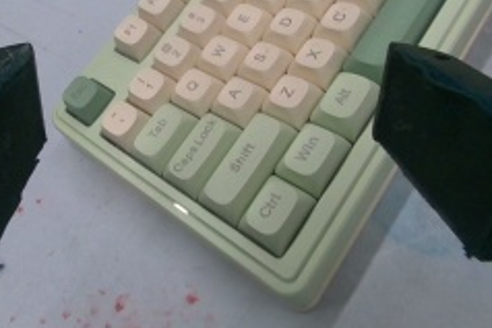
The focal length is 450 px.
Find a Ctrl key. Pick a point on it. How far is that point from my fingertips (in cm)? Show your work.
Where the fingertips would meet: pixel (206, 80), depth ≈ 10.8 cm
Ctrl key: pixel (282, 207), depth ≈ 14.7 cm
Forward = object depth - fingertip depth = 14.7 - 10.8 = 3.9 cm
Right of the fingertips ≈ 2.7 cm
Down from the fingertips ≈ 4.0 cm
Straight-line distance = √(forward² + right² + down²) = √(3.9² + 2.7² + 4.0²) = 6.2 cm
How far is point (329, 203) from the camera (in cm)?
14.8
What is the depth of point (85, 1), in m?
0.309
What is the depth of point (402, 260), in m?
0.150
